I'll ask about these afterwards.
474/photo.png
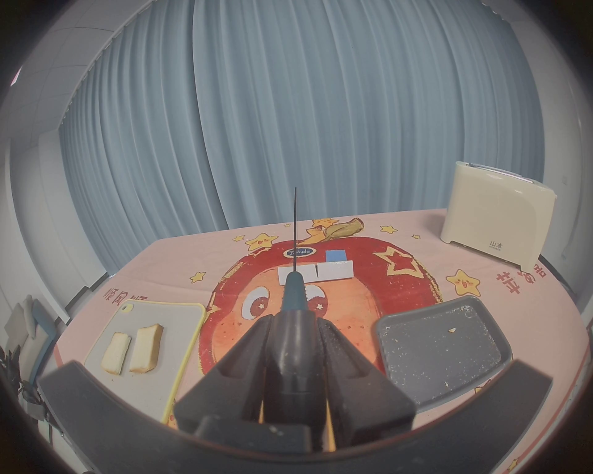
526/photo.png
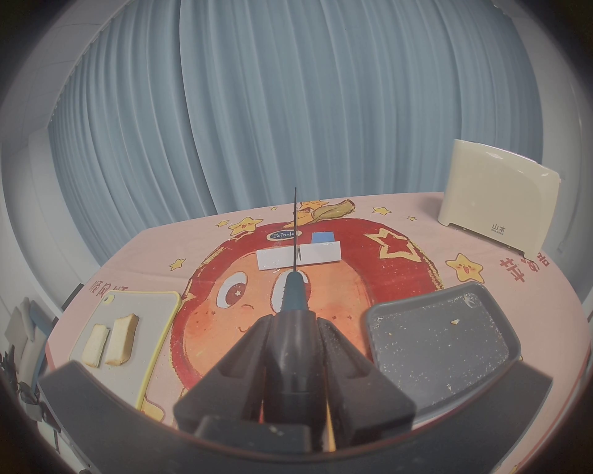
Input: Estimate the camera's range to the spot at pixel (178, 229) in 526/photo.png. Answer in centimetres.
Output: Roughly 42.3cm.
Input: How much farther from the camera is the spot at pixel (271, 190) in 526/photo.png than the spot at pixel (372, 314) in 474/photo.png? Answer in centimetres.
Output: 76.3cm.
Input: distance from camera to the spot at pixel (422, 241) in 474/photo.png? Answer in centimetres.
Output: Roughly 28.2cm.
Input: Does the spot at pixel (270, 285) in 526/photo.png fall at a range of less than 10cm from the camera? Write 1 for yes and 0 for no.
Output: 0
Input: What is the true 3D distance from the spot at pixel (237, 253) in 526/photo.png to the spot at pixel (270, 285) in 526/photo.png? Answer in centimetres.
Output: Roughly 10.5cm.
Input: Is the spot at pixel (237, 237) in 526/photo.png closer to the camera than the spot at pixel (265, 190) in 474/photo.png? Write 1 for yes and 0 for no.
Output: 1
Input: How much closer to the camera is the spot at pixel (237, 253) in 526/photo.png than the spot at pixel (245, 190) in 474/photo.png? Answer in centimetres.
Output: 65.6cm.
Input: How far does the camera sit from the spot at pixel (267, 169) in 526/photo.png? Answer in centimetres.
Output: Roughly 87.2cm.
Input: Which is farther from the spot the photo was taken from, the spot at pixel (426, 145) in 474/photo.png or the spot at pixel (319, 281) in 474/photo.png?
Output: The spot at pixel (426, 145) in 474/photo.png.
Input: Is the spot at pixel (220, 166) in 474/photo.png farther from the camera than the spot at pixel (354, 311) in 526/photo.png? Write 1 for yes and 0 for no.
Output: 1
